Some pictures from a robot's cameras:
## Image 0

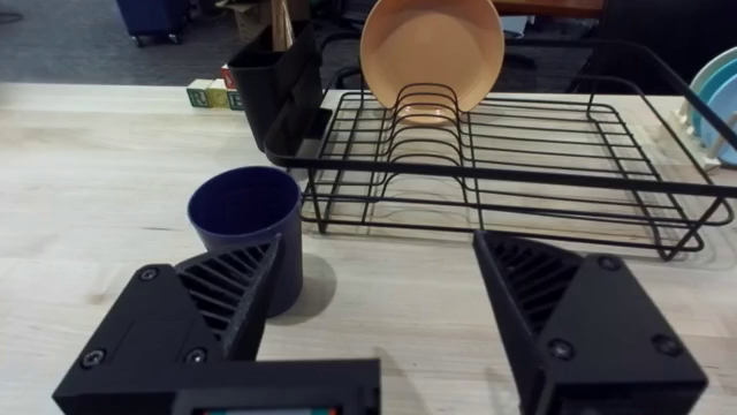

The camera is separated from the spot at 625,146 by 20.5 inches.
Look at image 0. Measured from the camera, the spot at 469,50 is 20.8 inches away.
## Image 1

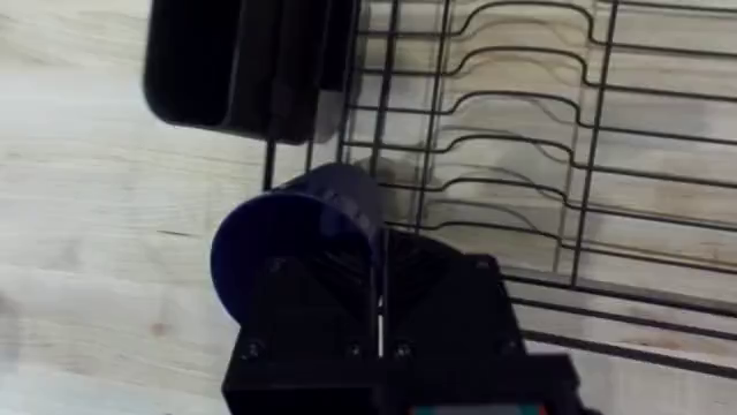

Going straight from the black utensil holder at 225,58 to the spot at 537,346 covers 11.5 inches.
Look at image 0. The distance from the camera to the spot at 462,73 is 21.2 inches.
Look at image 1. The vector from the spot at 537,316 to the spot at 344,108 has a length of 8.2 inches.
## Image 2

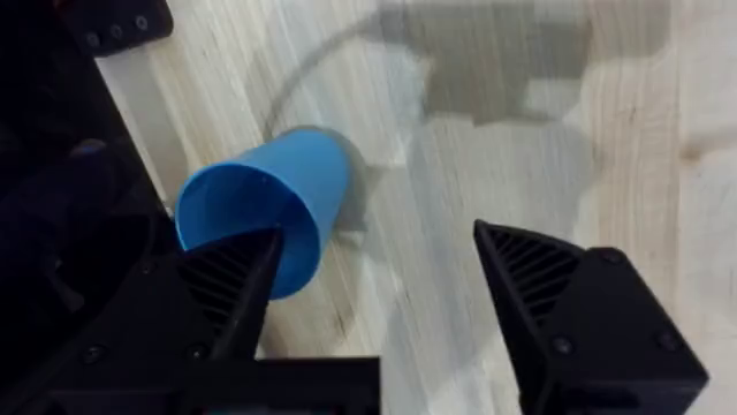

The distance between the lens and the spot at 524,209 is 10.9 inches.
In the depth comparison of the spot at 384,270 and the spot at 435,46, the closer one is the spot at 435,46.
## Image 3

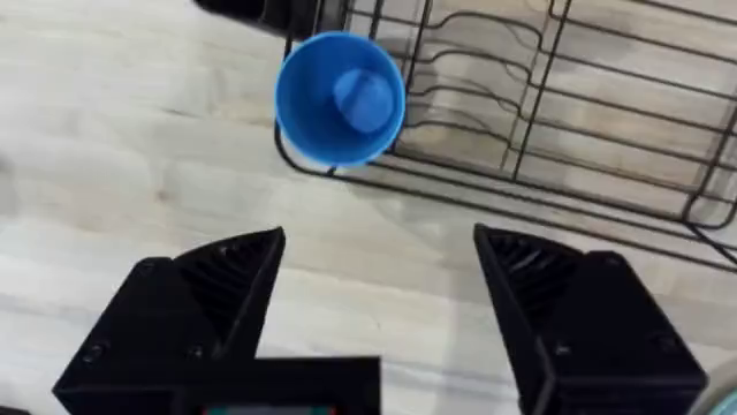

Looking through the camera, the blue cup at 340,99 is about 14.7 inches away.
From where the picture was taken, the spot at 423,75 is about 14.4 inches away.
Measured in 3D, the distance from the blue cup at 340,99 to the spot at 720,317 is 16.5 inches.
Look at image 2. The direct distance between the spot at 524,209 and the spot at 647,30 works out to 4.7 inches.
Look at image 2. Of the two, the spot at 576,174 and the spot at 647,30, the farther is the spot at 576,174.
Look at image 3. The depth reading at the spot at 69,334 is 18.2 inches.
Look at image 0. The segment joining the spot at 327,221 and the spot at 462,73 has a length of 10.9 inches.
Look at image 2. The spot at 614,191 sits 10.3 inches from the camera.
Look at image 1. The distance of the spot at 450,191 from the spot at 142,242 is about 10.4 inches.
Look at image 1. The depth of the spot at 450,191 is 12.3 inches.
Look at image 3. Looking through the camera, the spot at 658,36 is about 13.6 inches away.
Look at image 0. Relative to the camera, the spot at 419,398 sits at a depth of 11.2 inches.
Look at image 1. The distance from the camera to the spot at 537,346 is 12.1 inches.
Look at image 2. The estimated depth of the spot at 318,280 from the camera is 13.2 inches.
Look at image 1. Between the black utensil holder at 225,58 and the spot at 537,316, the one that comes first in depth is the black utensil holder at 225,58.
